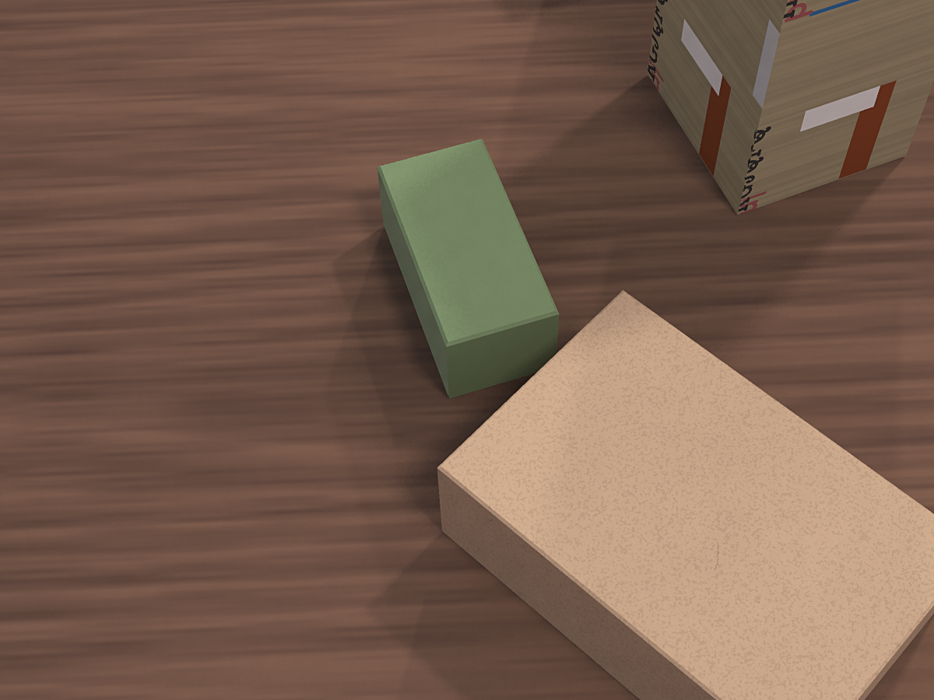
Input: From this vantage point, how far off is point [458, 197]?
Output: Point [458, 197] sits about 18.0 in away.
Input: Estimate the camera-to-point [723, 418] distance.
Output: Roughly 15.9 in from the viewpoint.
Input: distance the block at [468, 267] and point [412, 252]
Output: About 0.7 in, straight-line.
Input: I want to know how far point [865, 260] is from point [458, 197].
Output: I get 5.5 in.
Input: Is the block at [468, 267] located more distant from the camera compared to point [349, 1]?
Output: no
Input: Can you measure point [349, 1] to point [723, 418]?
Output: About 9.5 in, straight-line.
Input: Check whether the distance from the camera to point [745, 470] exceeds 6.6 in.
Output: yes
